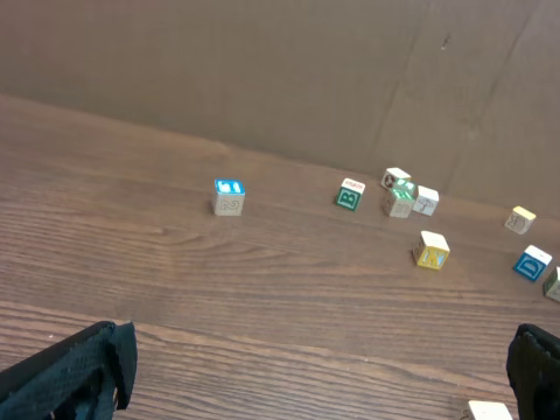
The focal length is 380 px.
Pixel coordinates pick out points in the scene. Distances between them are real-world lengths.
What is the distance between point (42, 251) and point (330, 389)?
264 mm

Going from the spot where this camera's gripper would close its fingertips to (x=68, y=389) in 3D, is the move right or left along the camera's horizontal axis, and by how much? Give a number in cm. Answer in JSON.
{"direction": "left", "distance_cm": 5.0}

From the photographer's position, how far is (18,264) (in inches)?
12.56

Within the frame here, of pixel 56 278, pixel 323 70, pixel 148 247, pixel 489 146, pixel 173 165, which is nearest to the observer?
pixel 56 278

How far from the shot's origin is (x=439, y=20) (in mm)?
510

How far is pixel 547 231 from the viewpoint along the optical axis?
1.947ft

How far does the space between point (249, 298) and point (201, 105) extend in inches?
14.52

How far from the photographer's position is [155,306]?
310 millimetres

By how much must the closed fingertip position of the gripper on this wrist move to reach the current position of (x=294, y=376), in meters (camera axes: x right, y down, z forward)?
(0.004, 0.088, 0.183)

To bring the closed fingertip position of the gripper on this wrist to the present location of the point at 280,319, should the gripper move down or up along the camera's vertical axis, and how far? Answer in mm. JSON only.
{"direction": "down", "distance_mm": 59}

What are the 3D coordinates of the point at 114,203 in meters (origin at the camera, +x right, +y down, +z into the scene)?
(-0.174, -0.007, 0.416)

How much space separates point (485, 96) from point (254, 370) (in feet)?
1.72

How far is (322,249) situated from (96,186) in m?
0.26

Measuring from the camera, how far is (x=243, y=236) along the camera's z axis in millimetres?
413

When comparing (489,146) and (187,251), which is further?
(489,146)

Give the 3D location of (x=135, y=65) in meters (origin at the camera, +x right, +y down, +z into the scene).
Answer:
(-0.213, -0.214, 0.580)

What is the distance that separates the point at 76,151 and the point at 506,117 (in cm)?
62.1

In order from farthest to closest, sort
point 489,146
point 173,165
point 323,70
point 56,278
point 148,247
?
point 489,146
point 323,70
point 173,165
point 148,247
point 56,278

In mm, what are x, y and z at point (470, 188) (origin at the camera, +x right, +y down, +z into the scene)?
(332, -37, 633)

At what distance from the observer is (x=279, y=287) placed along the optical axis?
356mm

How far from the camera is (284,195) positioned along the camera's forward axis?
50.9 centimetres

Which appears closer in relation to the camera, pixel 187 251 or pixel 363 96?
pixel 187 251

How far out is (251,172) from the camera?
54.7 centimetres

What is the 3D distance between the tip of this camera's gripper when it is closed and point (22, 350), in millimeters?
244

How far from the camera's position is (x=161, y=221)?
16.00 inches

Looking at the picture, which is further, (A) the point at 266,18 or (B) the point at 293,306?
(A) the point at 266,18

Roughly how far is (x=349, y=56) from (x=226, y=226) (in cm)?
31.4
